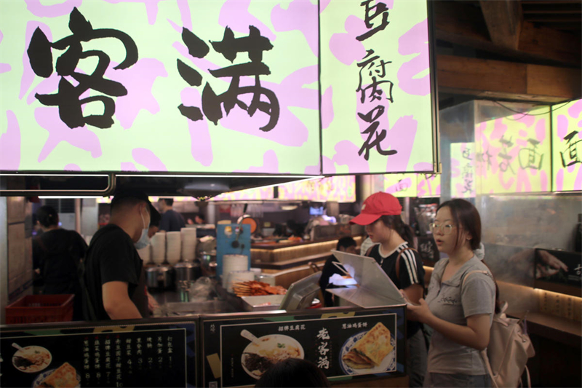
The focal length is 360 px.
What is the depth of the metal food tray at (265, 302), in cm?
268.9
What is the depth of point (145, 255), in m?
5.52
